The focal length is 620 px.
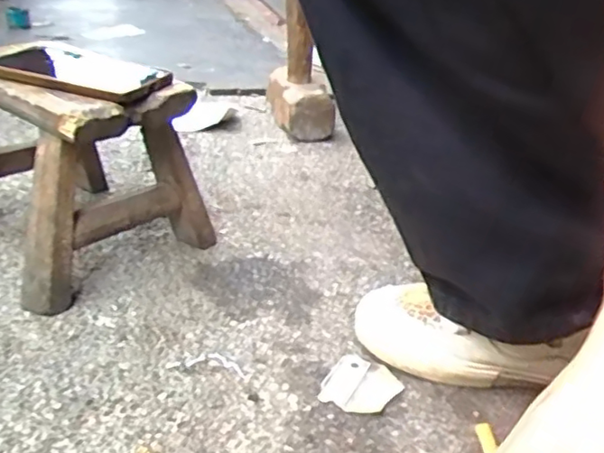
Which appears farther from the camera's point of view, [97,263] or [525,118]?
[97,263]

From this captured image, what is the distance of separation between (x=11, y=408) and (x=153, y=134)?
0.931 ft

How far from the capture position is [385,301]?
54.6cm

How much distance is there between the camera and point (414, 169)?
1.387 ft

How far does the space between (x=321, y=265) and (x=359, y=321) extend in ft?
0.49

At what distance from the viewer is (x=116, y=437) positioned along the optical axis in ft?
1.45

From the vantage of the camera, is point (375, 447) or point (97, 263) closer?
point (375, 447)

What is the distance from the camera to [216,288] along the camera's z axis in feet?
2.05

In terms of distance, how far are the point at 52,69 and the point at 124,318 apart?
1013mm

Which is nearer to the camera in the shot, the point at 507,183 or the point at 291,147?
the point at 507,183

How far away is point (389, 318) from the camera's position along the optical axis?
1.740ft

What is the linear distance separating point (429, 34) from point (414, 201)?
0.11 m

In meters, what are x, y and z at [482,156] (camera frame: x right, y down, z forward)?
(0.114, -0.044, 0.397)

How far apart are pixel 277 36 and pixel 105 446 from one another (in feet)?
4.85

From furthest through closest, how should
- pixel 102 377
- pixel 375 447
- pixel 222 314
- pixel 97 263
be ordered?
pixel 97 263
pixel 222 314
pixel 102 377
pixel 375 447

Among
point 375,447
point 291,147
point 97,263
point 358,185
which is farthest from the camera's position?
point 291,147

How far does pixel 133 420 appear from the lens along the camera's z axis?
1.503ft

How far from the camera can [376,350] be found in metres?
0.52

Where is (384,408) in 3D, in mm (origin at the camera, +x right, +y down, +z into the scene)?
(63, 141, 482)

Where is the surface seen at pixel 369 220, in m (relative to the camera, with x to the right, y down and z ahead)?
(0.085, -0.007, 0.782)

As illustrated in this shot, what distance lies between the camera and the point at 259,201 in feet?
2.69

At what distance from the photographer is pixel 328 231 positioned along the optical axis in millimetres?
754

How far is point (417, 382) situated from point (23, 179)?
0.55 m
